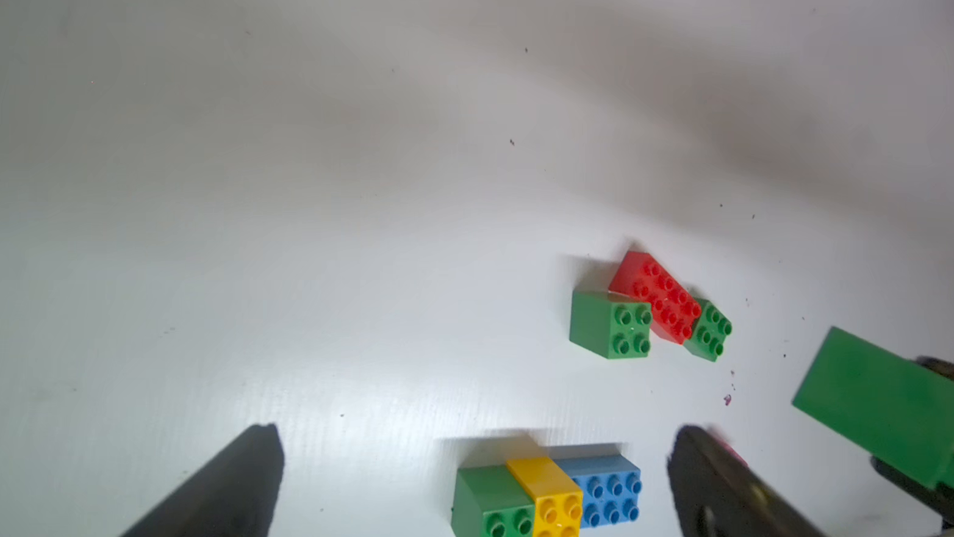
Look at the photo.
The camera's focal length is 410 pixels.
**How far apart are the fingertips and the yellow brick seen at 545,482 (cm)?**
approx 16.9 centimeters

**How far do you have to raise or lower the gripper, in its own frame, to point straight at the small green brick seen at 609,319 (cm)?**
down by 7.1 centimeters

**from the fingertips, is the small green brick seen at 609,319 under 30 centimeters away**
yes

